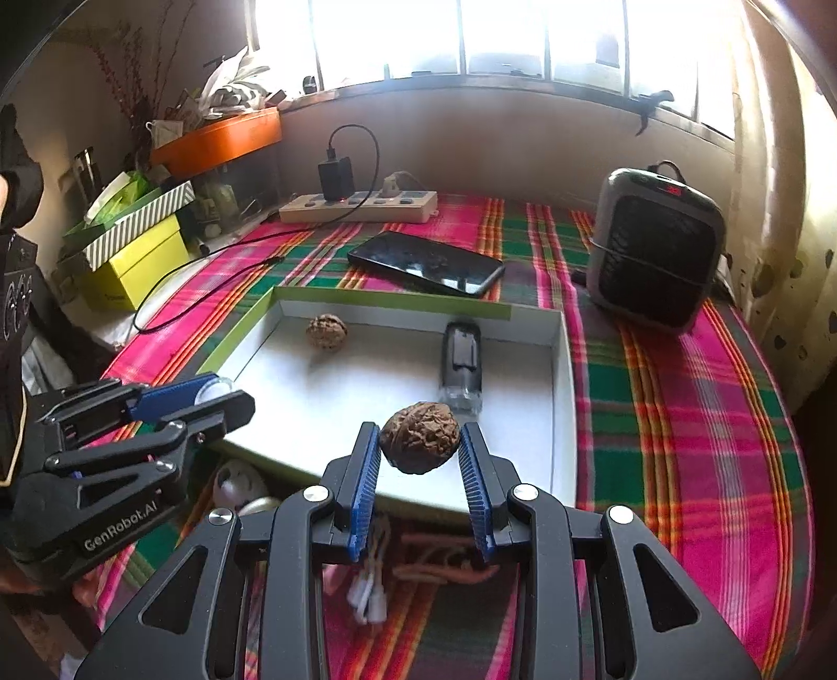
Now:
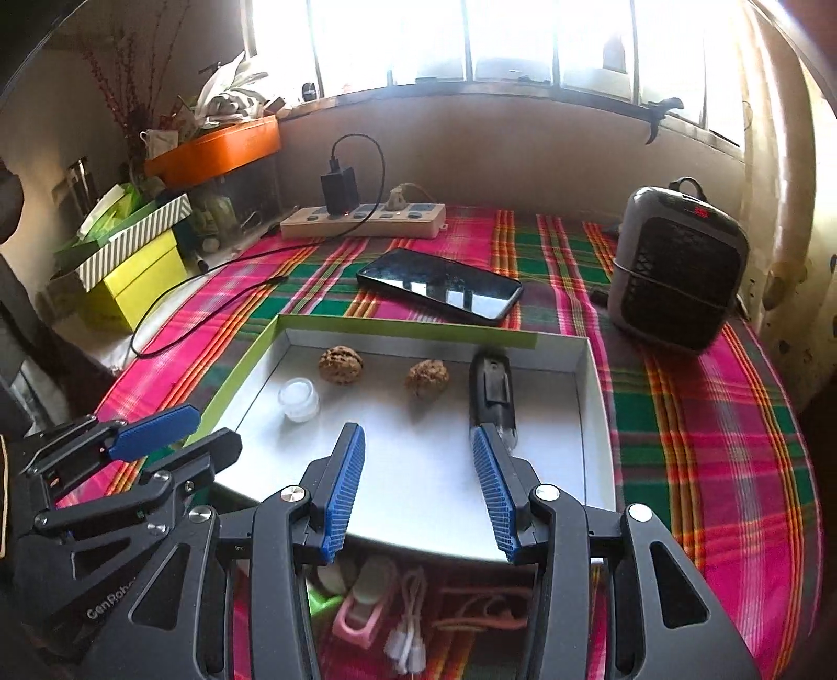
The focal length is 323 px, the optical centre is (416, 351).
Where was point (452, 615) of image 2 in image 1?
[412, 562]
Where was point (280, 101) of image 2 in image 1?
[282, 93]
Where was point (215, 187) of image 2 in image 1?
[218, 175]
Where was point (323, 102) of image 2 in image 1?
[323, 95]
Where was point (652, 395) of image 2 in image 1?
[628, 368]
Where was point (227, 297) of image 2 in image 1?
[226, 277]
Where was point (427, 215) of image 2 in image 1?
[418, 201]
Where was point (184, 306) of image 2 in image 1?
[186, 285]
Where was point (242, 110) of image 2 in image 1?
[244, 102]
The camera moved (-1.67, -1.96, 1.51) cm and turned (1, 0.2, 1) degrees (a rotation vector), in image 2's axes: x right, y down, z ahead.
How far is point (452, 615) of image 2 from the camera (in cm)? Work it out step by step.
Match in image 1: (412, 562)
Lens distortion: too large to triangulate
Depth by eye ≈ 11.0 cm
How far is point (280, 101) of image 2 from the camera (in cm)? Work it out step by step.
Match in image 1: (282, 93)
Lens distortion: too large to triangulate
Depth by eye ≈ 41.8 cm
